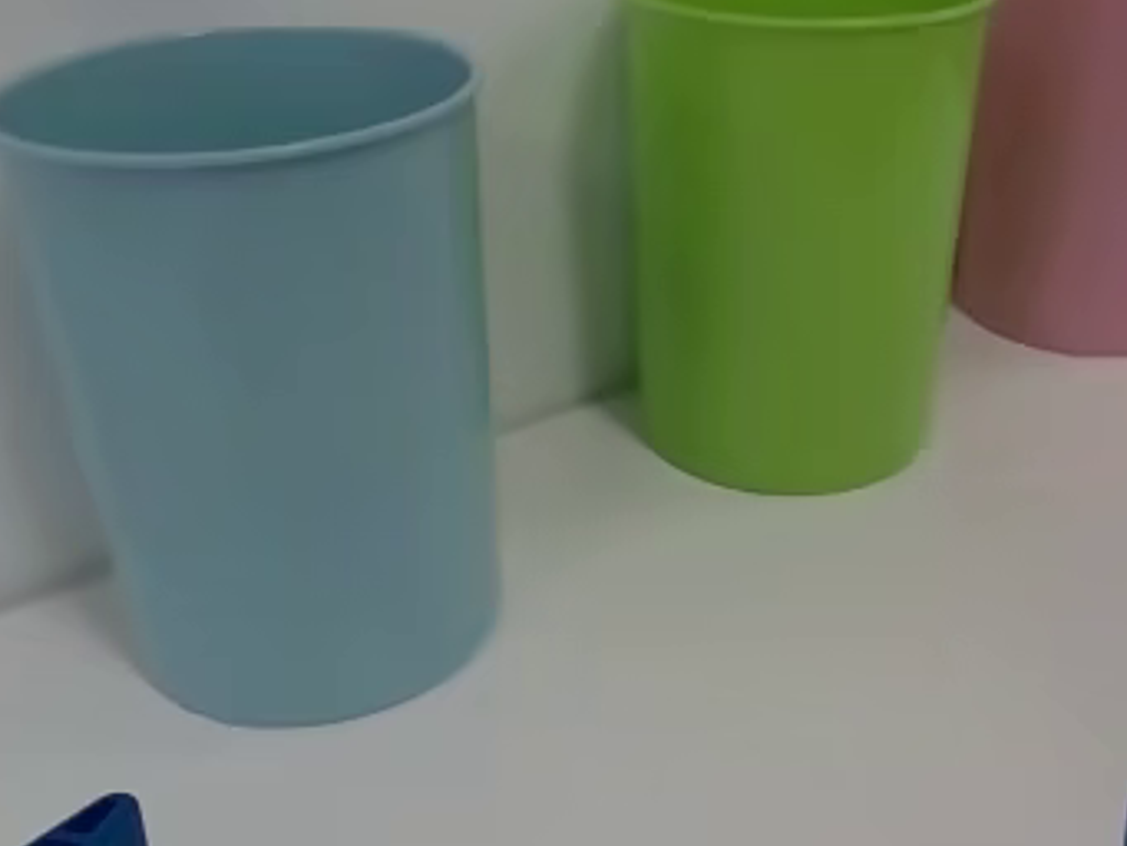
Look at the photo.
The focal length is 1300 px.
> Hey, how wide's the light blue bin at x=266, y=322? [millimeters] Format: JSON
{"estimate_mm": 142}
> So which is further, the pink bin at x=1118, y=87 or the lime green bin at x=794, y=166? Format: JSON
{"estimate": "pink bin"}
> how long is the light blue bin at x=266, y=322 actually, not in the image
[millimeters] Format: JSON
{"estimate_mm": 262}
